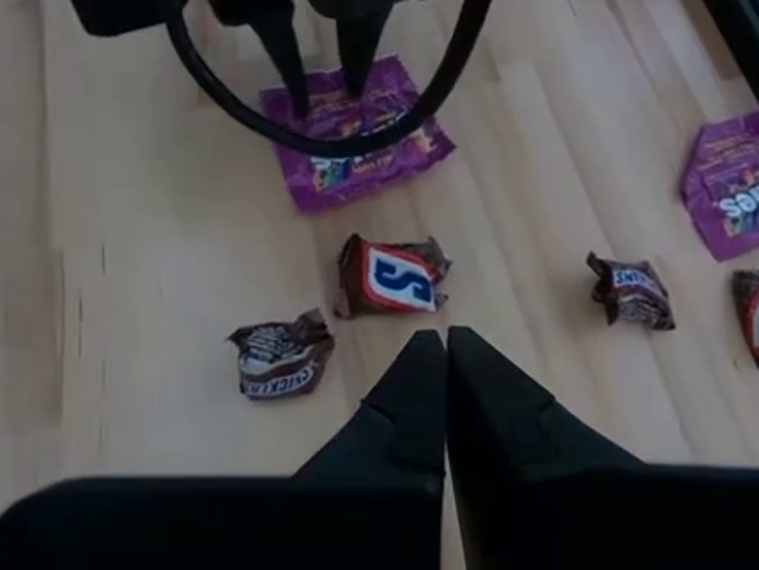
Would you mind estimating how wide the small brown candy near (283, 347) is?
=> 1.5 inches
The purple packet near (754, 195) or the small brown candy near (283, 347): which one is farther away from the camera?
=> the purple packet
